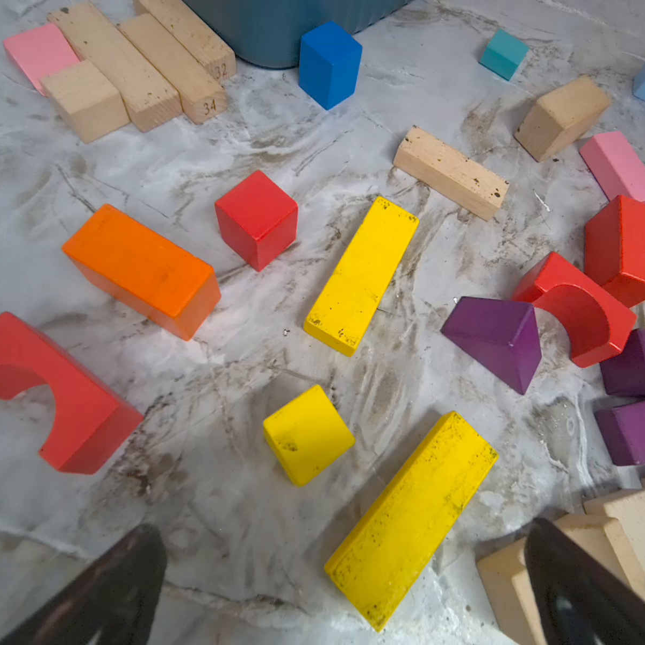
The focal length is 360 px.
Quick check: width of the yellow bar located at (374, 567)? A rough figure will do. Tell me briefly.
Maybe 3 centimetres.

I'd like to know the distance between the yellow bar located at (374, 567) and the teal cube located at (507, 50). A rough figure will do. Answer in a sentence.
My estimate is 34 centimetres.

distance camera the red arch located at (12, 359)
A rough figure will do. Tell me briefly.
Estimated at 13 centimetres.

